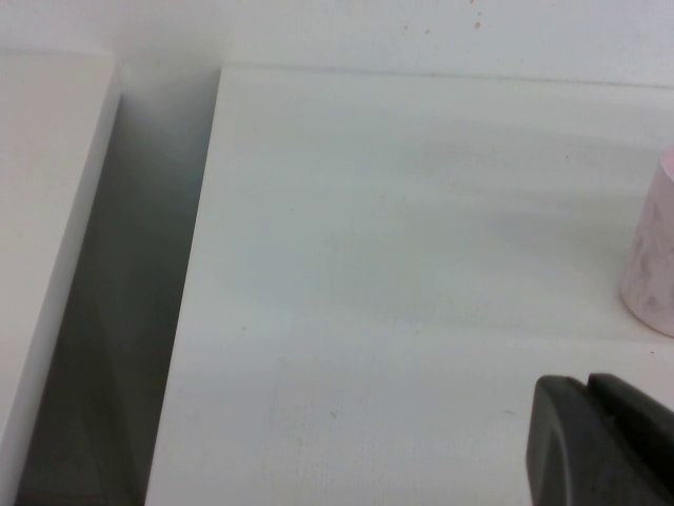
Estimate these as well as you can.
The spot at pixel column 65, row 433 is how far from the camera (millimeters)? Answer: 931 millimeters
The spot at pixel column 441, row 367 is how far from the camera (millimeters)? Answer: 326 millimeters
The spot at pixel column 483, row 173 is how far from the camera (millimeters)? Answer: 470 millimeters
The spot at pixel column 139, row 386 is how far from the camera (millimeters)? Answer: 872 millimeters
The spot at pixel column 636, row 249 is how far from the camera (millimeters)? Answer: 358 millimeters
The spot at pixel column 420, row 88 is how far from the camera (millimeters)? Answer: 569 millimeters
